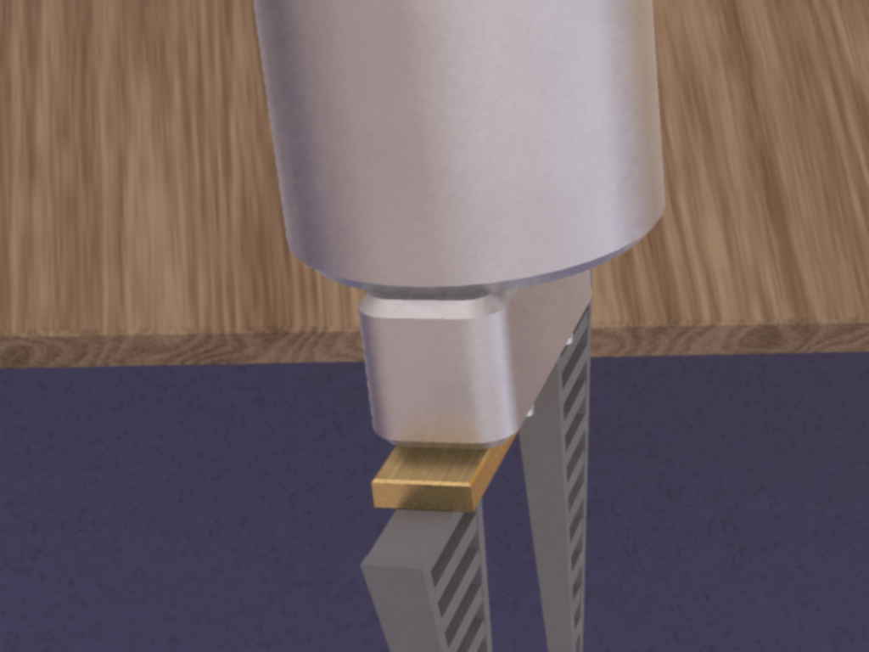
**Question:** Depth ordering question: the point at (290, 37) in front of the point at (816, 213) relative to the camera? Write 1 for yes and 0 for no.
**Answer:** 1

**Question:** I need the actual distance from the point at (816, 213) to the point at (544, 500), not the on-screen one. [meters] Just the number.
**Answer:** 0.421

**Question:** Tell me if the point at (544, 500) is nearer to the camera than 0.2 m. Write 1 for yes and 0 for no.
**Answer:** 0

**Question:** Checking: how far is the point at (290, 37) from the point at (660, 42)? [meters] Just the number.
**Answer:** 0.533

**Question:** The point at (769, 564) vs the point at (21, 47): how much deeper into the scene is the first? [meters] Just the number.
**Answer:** 0.750

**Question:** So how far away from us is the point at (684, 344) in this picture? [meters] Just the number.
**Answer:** 0.809

